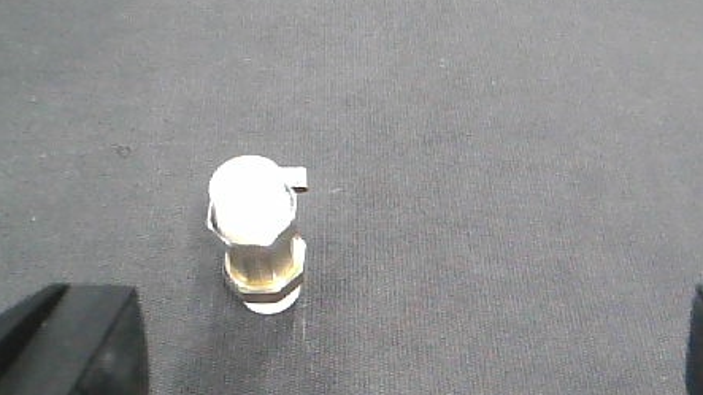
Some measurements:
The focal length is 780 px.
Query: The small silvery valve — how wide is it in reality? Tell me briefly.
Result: Around 4.1 centimeters across.
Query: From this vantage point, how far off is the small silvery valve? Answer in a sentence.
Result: I'd say 35.6 centimeters.
